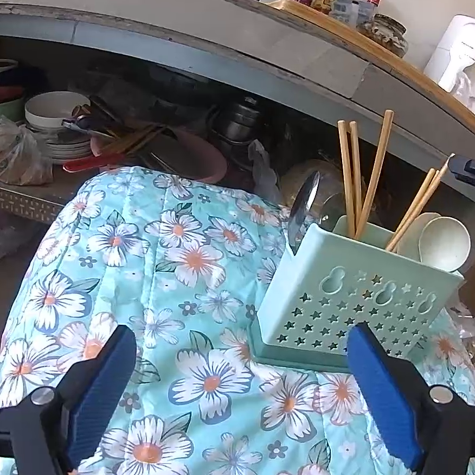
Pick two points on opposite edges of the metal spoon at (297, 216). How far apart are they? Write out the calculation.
True span ≈ 6.9 cm
Edge pixels: (289, 246), (312, 171)
Span in the image = √((312 - 289)² + (246 - 171)²) = 78 px
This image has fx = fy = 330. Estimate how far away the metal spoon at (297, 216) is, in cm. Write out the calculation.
Distance from the camera = focal length · true span / span in the image = 330 · 6.9 / 78 = 29.2 cm
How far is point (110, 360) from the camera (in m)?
0.089
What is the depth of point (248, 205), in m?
0.480
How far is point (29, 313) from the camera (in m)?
0.251
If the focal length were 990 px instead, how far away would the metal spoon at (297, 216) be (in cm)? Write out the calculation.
Distance from the camera = focal length · true span / span in the image = 990 · 6.9 / 78 = 87.6 cm
